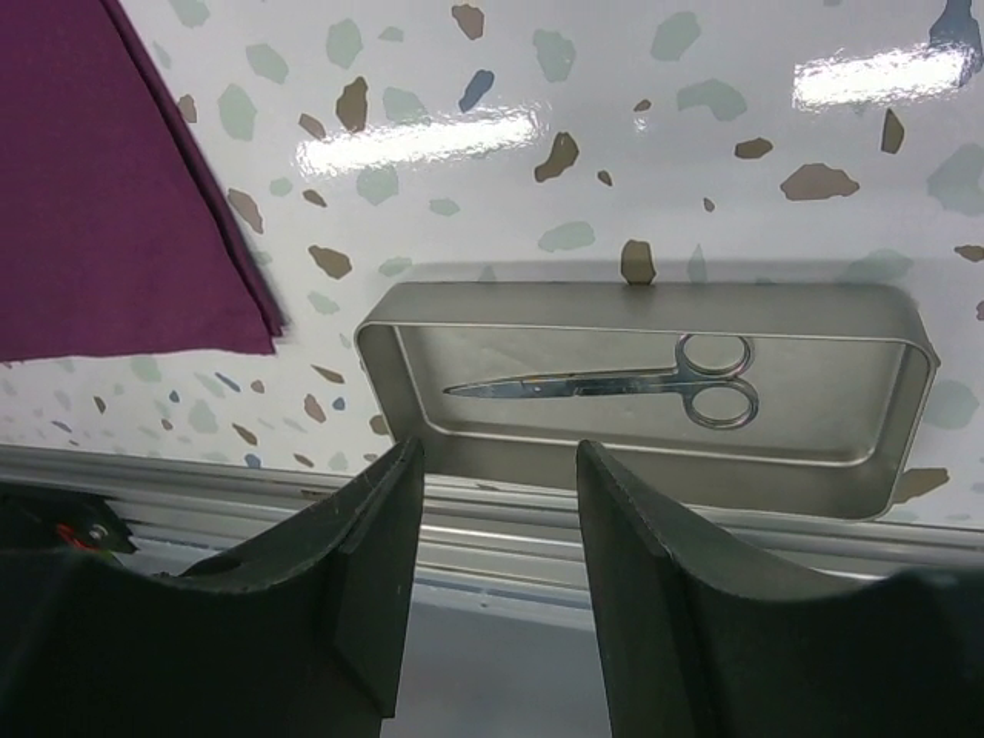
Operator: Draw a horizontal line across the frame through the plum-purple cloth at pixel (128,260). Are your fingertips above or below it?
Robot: below
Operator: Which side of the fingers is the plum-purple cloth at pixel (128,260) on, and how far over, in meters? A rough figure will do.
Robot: left: 0.18m
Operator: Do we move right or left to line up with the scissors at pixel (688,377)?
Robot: right
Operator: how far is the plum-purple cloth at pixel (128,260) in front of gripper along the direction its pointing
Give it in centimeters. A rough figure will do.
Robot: 15cm
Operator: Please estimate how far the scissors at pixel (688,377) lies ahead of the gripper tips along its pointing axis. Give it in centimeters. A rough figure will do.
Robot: 7cm
